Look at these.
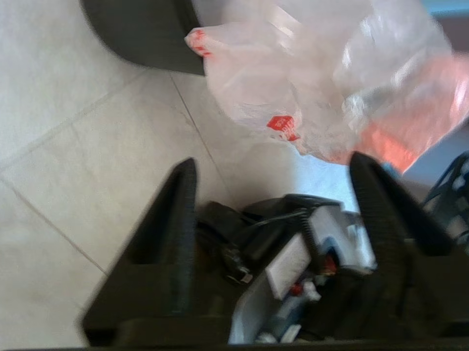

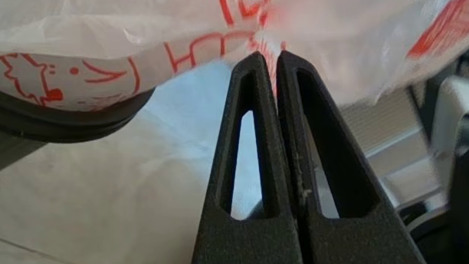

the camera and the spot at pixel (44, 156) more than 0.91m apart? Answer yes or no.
no
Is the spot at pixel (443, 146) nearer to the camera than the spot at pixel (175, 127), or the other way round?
Closer: the spot at pixel (443, 146)
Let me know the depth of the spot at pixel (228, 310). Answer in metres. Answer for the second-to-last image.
Looks like 0.478m.
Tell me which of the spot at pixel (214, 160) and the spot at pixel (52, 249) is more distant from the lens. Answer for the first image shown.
the spot at pixel (214, 160)
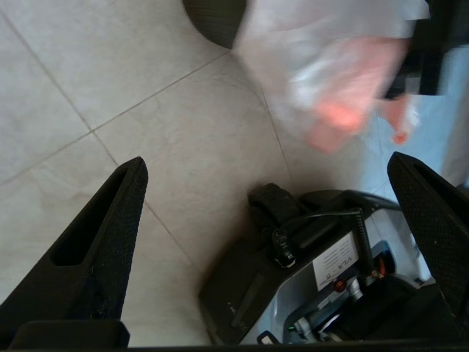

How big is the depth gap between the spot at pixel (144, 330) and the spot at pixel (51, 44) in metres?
Around 0.293m, I think.
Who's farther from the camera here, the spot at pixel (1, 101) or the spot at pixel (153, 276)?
The spot at pixel (153, 276) is further away.
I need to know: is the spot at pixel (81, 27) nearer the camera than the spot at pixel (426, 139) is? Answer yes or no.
yes
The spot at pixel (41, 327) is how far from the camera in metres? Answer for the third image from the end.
Maybe 0.525m.
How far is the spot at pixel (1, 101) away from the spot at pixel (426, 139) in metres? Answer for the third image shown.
It's about 1.102m.
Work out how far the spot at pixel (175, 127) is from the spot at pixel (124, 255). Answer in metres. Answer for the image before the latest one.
About 0.310m, straight-line.
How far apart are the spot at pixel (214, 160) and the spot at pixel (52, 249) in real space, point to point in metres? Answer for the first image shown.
That's roughly 0.346m.
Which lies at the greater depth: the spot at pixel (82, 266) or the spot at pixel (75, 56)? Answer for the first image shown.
The spot at pixel (82, 266) is further away.
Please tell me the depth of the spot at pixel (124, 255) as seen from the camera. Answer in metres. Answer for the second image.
Roughly 0.638m from the viewpoint.
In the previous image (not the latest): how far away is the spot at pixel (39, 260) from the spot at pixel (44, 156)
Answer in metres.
Roughly 0.132m in a straight line.
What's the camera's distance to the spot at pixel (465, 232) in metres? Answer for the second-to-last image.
Around 0.471m.
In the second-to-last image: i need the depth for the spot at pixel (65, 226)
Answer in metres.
Close to 0.583m.
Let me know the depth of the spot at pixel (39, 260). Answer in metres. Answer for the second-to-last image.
I'd say 0.531m.
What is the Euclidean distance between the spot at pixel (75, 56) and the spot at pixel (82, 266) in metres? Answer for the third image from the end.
My estimate is 0.340m.
